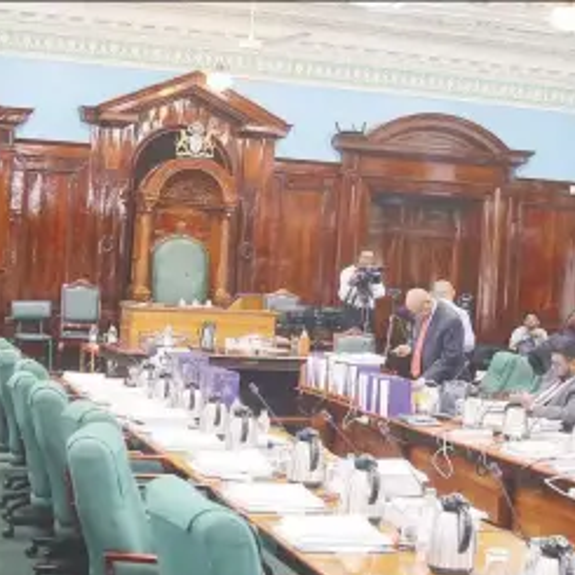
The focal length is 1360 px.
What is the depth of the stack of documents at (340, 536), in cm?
353.3
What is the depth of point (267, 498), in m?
4.086
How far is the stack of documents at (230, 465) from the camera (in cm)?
473.4
